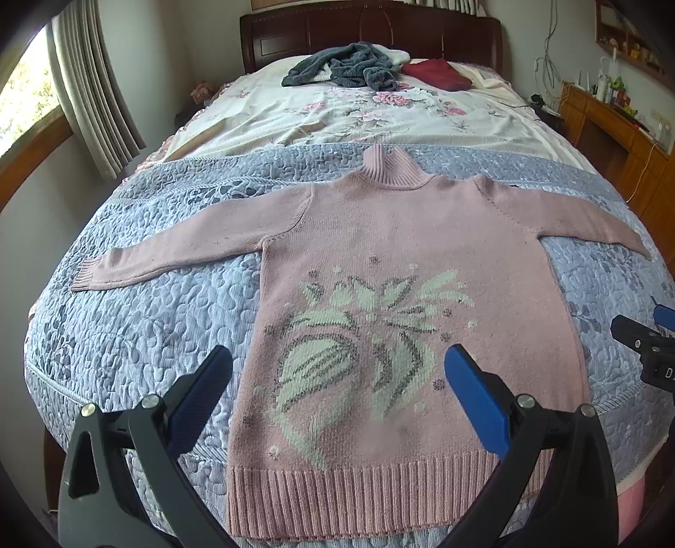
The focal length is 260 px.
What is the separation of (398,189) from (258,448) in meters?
0.476

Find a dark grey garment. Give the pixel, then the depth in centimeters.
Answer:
[350,68], 90.5 centimeters

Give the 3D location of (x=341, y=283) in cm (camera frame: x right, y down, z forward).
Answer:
(0.3, 0.8, 32.6)

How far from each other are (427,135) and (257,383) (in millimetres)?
679

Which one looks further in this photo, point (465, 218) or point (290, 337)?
point (465, 218)

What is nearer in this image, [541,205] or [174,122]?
[541,205]

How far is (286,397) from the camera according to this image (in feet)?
0.760

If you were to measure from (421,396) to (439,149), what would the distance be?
1.907 feet

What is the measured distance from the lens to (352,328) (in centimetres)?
27.8

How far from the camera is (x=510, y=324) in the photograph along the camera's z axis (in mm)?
267

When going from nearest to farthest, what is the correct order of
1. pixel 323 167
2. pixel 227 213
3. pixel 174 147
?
pixel 227 213 < pixel 323 167 < pixel 174 147

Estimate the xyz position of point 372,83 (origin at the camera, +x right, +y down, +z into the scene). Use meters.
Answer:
(0.140, -0.817, 0.866)

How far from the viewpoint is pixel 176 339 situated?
27.4 centimetres

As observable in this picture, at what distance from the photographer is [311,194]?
1.519 ft

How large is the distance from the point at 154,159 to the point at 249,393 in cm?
88.9

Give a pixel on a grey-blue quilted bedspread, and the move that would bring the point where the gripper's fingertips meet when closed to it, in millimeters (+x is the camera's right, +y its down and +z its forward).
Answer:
[139, 329], offset (-274, 38, 144)

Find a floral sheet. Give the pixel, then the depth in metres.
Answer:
(338, 114), 0.732 metres

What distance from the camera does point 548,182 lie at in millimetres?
440

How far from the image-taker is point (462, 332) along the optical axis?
271 mm

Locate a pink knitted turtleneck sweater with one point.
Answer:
[392, 236]

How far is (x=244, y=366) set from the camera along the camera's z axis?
0.823ft
